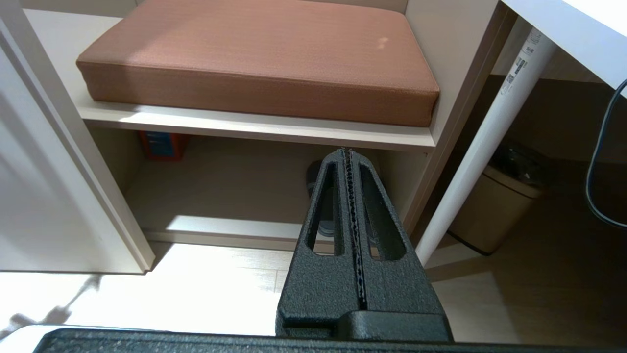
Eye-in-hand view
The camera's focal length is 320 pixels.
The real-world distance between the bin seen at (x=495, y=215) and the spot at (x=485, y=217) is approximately 1.1 in.
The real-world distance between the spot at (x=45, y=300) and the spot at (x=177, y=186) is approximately 16.0 in.
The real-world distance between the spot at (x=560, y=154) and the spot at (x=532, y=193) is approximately 28.1 in.
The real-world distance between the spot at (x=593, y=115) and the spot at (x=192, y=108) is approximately 52.3 in.
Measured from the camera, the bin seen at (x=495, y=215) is 32.2 in away.
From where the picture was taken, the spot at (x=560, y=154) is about 49.4 in away.
